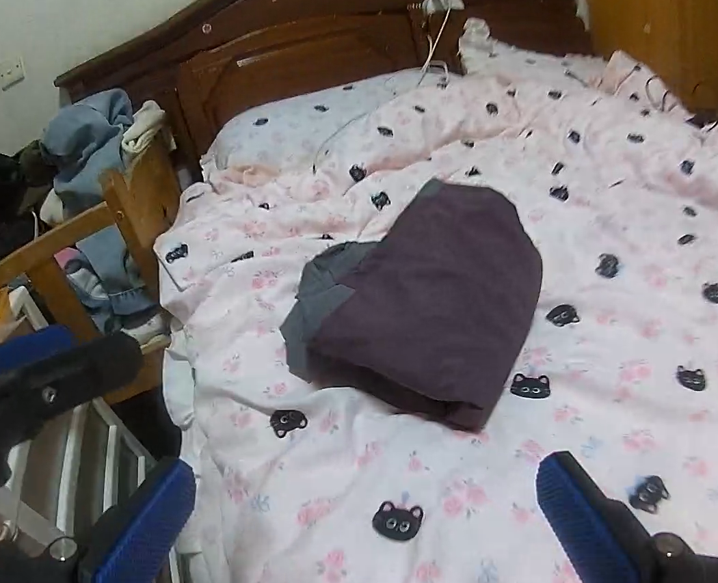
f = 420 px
**I'd like the distance from the camera to the point at x=610, y=352.**
about 12.2 inches

**Can you tell how far the point at x=213, y=93 is from the camera?**
about 38.3 inches

**I need to know which is nearer the camera, the point at x=5, y=264 or the point at x=450, y=578.**
the point at x=450, y=578

**From where the camera stands, is the point at x=284, y=323 or the point at x=479, y=251 closer?**
the point at x=479, y=251

